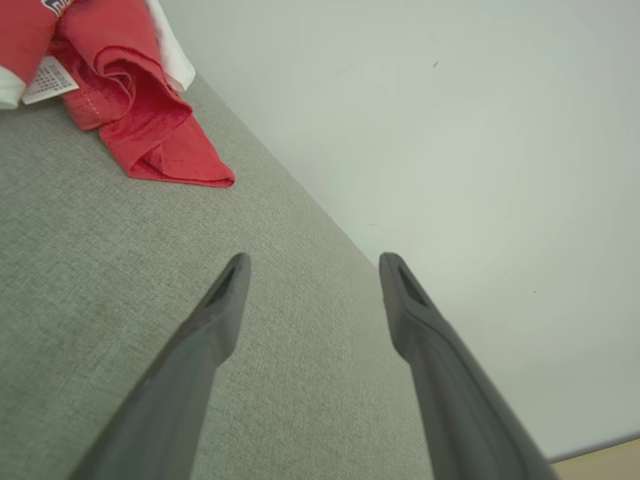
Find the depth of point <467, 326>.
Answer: About 0.778 meters
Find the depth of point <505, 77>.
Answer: About 0.487 meters
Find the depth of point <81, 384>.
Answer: About 0.116 meters
